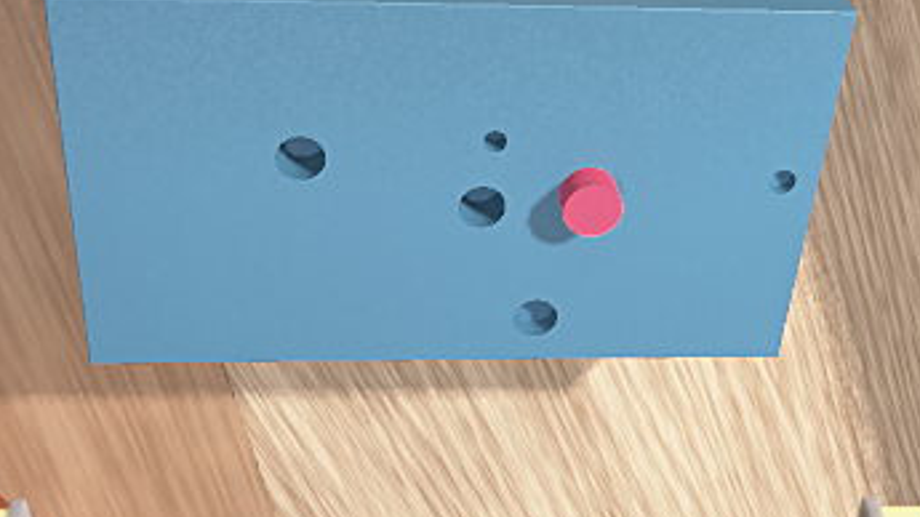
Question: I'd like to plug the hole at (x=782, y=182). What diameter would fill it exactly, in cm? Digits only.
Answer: 0.8

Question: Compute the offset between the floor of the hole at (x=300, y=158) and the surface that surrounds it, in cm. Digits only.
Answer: 1.3

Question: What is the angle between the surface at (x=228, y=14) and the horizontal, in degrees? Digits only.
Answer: 2

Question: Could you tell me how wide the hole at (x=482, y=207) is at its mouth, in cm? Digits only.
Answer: 1.3

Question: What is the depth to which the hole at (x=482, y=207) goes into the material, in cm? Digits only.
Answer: 1.4

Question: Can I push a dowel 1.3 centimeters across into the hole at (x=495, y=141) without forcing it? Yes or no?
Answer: no

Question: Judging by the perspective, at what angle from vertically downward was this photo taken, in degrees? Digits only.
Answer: 34

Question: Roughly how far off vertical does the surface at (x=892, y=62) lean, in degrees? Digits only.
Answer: 90

